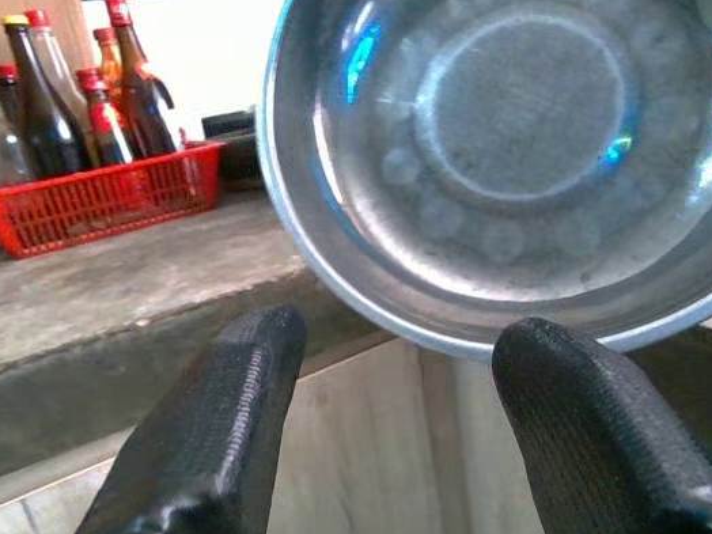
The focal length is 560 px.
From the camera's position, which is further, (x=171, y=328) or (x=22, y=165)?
(x=22, y=165)

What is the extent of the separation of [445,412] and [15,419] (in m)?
0.36

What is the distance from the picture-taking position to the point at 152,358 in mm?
398

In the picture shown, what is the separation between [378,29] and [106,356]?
29.4 cm

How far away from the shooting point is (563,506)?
2.90 inches

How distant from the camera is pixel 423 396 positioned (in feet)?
1.75

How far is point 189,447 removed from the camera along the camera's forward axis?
60mm

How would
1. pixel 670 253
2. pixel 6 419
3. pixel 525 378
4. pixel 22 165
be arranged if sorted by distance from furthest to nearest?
pixel 22 165 > pixel 6 419 > pixel 670 253 > pixel 525 378

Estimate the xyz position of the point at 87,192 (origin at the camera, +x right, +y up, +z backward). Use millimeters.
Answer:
(-322, 90, -663)

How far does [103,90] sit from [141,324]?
0.42m

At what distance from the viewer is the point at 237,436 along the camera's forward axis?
0.202 ft

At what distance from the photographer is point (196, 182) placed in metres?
0.73

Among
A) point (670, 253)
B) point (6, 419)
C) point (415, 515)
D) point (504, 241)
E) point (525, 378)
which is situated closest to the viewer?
point (525, 378)

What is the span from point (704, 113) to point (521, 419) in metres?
0.14

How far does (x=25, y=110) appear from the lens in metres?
0.67

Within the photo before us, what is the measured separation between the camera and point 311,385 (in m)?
0.47

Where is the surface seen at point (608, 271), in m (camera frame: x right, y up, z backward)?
(0.083, -0.001, -0.181)

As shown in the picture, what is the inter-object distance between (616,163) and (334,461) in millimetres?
392

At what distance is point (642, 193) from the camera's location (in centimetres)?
18.2

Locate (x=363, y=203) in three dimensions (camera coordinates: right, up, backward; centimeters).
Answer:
(0.3, 2.5, -21.3)

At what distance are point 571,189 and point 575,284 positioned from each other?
35mm

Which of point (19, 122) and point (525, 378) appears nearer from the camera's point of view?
point (525, 378)

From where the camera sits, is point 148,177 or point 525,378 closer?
point 525,378
